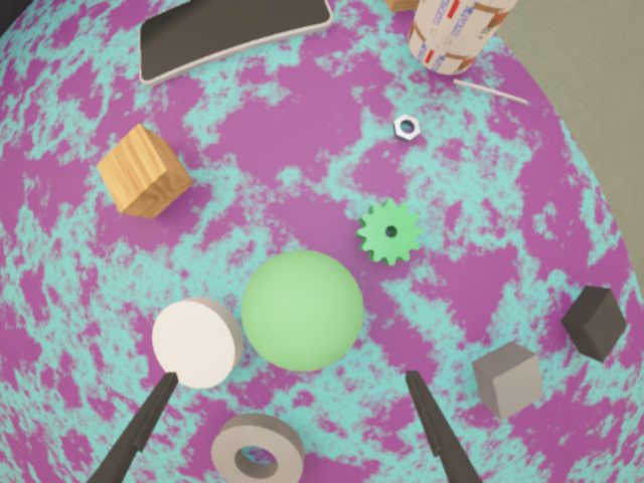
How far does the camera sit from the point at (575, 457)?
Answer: 19.5cm from the camera.
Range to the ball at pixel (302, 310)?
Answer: About 14.0cm from the camera.
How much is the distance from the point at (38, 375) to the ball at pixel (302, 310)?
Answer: 30.1cm
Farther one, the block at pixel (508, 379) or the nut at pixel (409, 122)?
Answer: The nut is deeper.
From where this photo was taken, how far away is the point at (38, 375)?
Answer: About 21.0cm from the camera.
